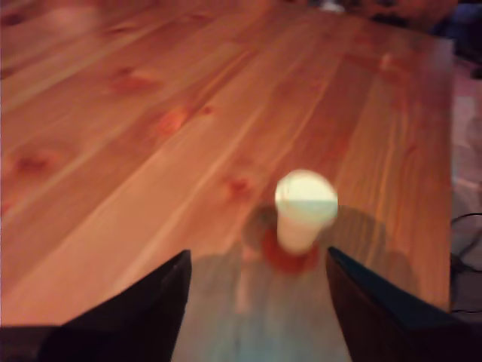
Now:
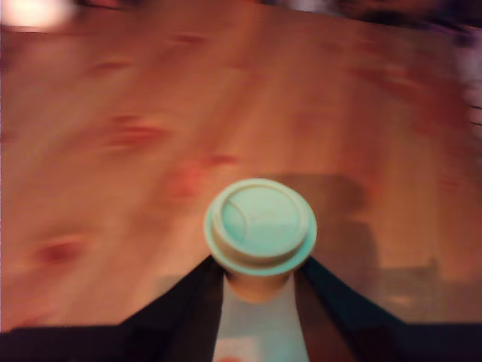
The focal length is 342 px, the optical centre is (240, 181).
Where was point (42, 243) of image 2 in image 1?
[20, 151]
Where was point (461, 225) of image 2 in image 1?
[418, 186]
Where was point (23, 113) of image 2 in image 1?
[31, 55]
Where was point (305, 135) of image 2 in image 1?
[286, 100]
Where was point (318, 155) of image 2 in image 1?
[293, 117]
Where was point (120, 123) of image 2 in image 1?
[115, 72]
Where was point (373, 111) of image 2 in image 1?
[356, 89]
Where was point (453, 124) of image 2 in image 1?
[434, 107]
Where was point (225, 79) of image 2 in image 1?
[222, 50]
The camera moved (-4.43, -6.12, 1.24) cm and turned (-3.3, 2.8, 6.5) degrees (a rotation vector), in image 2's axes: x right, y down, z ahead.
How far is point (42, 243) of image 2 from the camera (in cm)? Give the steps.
In image 1: (20, 151)
Lens distortion: small
Corrected for the turn = (20, 151) rotated by (3.3, -2.8, -6.5) degrees = (-9, 157)
Parallax in y = 157 - 243 = -86 px
Pixels from centre = 157 - 181 = -24 px
Depth = (focal length * move down - pixels from centre * move ahead) / parallax = (342 * (-6.12) - (-24) * 1.24) / (-86) = (-2093.04 - (-29.76)) / (-86) = -2063.28 / (-86) = 24.0 cm
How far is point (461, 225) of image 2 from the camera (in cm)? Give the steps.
In image 1: (418, 186)
Lens distortion: small
Corrected for the turn = (418, 186) rotated by (3.3, -2.8, -6.5) degrees = (396, 148)
Parallax in y = 148 - 225 = -77 px
Pixels from centre = 148 - 181 = -33 px
Depth = (focal length * move down - pixels from centre * move ahead) / parallax = (342 * (-6.12) - (-33) * 1.24) / (-77) = (-2093.04 - (-40.92)) / (-77) = -2052.12 / (-77) = 26.7 cm
